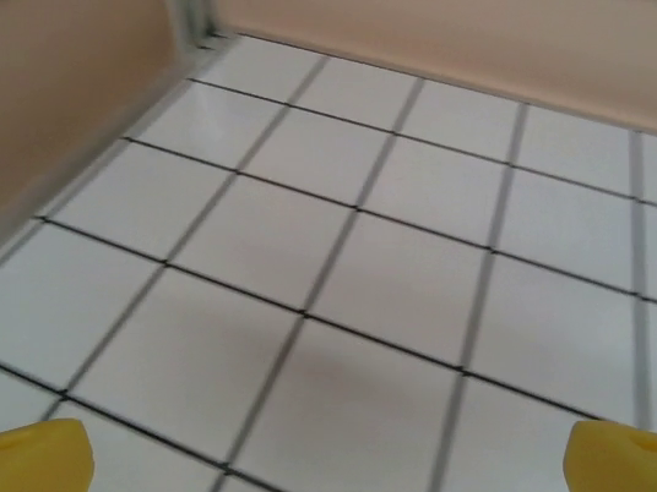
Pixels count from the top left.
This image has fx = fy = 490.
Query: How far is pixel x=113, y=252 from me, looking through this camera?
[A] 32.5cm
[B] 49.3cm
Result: [A] 32.5cm
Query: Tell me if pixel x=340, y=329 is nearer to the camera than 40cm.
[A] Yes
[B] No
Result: [A] Yes
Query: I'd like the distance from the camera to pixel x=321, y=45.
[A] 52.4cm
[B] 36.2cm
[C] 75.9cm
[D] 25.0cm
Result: [A] 52.4cm
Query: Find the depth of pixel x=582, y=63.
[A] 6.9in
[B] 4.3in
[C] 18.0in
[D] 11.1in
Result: [C] 18.0in
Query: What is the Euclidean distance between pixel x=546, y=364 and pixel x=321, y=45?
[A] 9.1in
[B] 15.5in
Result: [B] 15.5in
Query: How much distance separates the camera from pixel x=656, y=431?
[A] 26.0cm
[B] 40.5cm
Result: [A] 26.0cm
